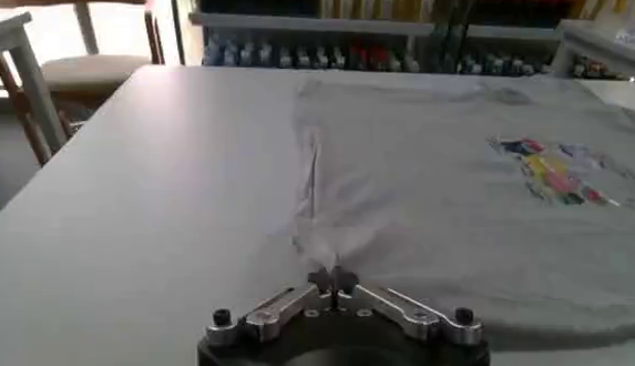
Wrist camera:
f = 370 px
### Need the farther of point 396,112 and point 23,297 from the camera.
Point 396,112, by depth.

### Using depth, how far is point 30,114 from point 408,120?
Straight line: 151.4 cm.

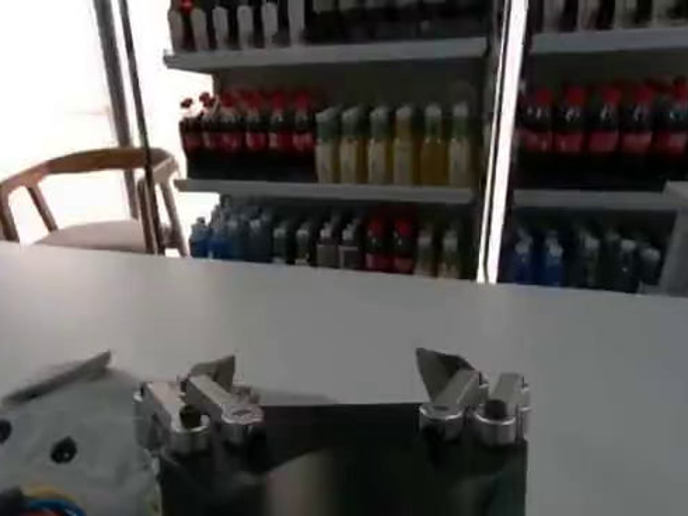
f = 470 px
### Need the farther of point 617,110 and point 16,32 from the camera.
Point 16,32, by depth.

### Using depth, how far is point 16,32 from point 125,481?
Straight line: 255.3 cm.

